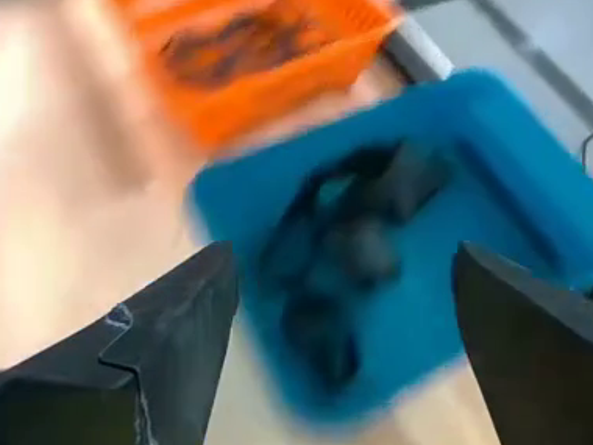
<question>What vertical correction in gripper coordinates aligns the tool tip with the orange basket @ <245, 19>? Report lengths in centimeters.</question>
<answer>up 3.5 cm</answer>
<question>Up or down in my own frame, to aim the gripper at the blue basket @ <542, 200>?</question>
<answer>down</answer>
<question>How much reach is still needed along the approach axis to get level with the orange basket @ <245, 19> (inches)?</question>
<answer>approx. 11.1 in</answer>
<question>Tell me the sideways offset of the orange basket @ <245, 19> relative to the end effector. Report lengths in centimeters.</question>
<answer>left 5.3 cm</answer>
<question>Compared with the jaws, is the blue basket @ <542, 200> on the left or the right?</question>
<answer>right</answer>
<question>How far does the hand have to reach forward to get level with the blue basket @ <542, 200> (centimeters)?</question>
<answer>approx. 16.1 cm</answer>
